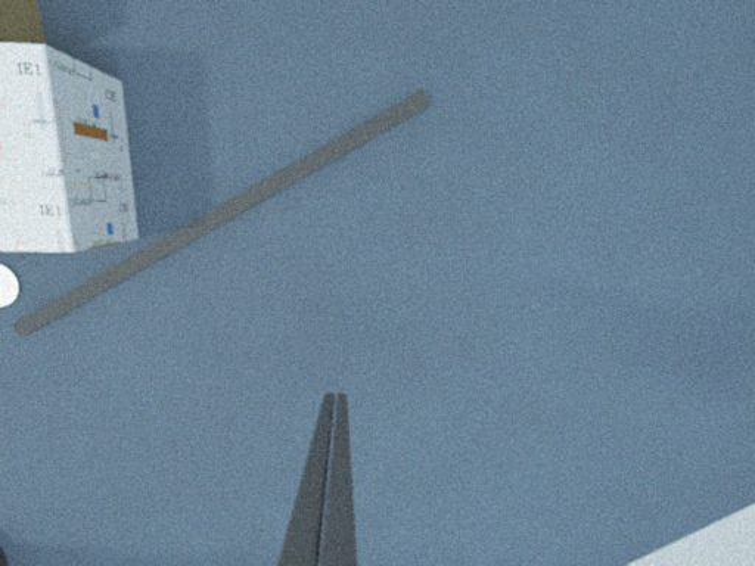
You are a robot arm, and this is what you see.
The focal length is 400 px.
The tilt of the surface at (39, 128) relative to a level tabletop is 0°.
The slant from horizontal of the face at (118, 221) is 90°.
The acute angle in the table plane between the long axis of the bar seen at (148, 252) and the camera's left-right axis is 29°.
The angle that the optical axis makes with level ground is 77°.
